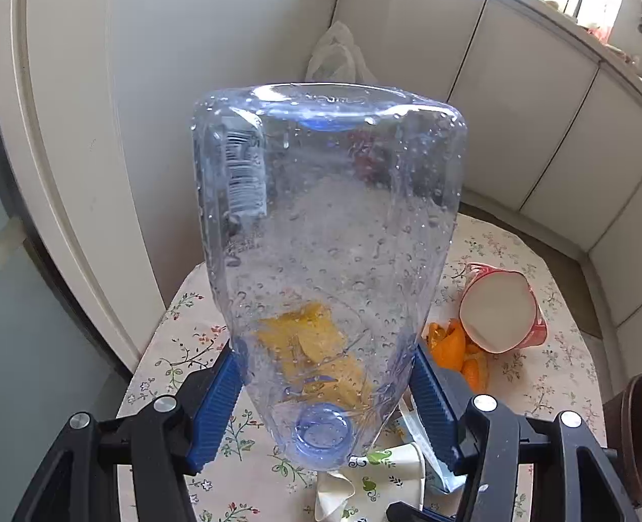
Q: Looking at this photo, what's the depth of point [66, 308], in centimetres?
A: 16.6 centimetres
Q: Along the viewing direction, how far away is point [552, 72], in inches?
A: 23.3 inches
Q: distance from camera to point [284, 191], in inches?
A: 2.6 inches
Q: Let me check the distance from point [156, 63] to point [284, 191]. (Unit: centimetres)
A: 34.2 centimetres
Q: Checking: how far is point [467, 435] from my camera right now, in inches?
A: 2.5 inches
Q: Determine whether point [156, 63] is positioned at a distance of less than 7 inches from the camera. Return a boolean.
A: False
